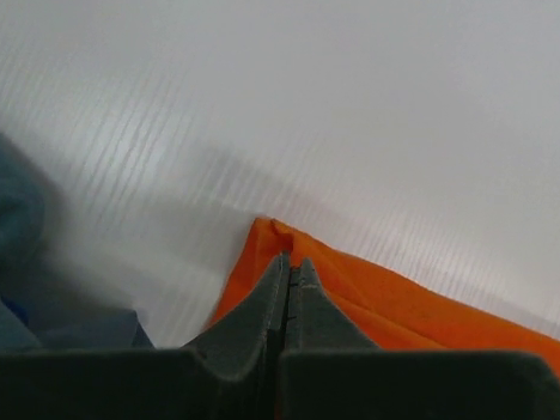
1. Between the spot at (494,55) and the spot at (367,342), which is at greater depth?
the spot at (494,55)
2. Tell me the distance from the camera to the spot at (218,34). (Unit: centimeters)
22.3 cm
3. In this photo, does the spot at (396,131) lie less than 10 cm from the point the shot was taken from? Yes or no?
no
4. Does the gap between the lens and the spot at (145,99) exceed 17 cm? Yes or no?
yes
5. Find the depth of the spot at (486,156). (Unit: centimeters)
25.0 cm
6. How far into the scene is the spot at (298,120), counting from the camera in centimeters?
23.1 cm
